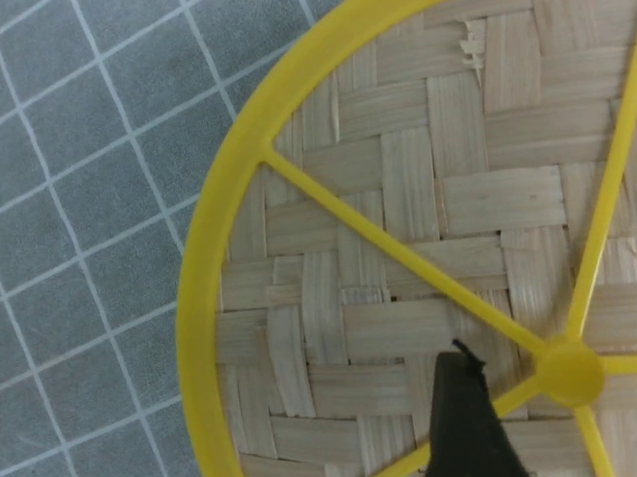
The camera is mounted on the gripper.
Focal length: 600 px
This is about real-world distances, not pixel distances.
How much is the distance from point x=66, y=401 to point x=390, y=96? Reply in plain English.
The Euclidean distance from point x=66, y=401 to point x=390, y=96 measures 219 mm.
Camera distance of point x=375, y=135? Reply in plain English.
Point x=375, y=135 sits 163 mm from the camera.
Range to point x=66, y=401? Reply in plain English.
The estimated depth of point x=66, y=401 from the camera is 287 mm.
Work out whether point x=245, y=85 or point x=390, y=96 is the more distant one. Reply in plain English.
Of point x=245, y=85 and point x=390, y=96, the more distant from the viewpoint is point x=245, y=85.
